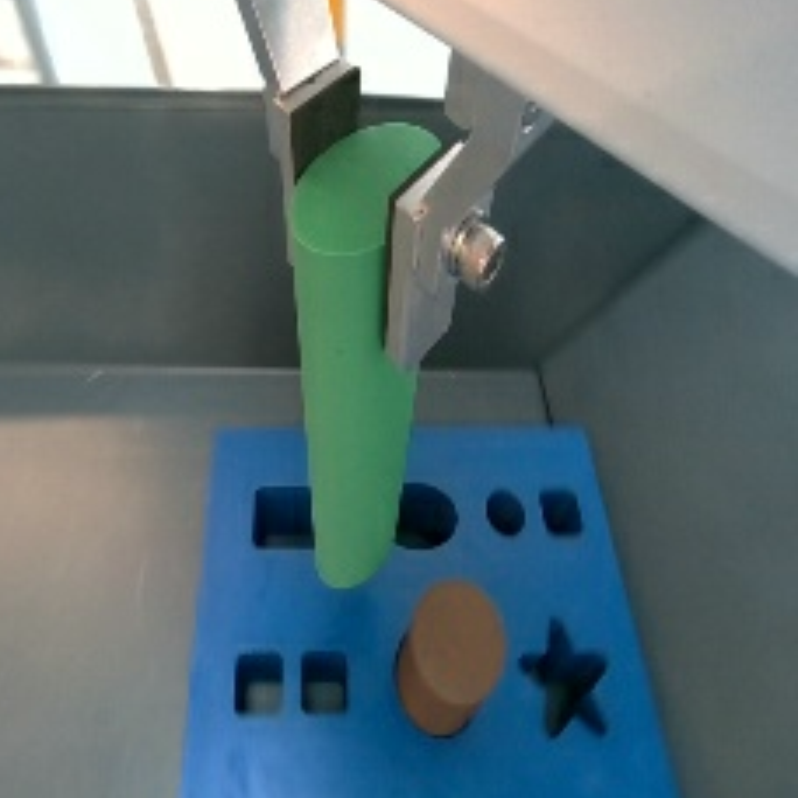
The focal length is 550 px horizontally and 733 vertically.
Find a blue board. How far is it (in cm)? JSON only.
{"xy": [299, 729], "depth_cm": 25.9}
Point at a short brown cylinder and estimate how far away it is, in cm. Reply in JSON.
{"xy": [449, 659], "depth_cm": 22.7}
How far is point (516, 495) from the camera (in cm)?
31.9
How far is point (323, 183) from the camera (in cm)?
13.3
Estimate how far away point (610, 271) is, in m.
0.38
